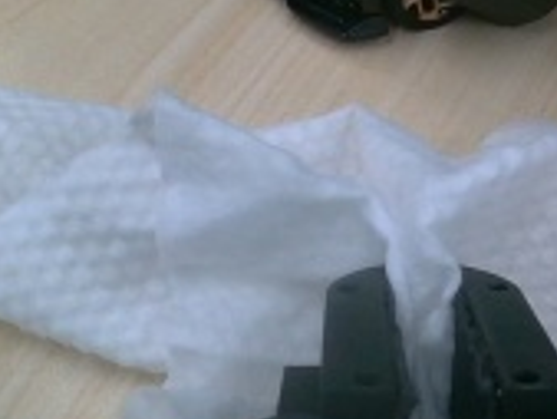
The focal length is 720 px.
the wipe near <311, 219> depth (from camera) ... 10.5 cm
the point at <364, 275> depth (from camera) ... 9.9 cm
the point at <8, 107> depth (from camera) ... 12.0 cm
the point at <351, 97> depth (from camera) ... 14.3 cm
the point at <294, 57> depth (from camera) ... 14.8 cm
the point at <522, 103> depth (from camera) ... 14.2 cm
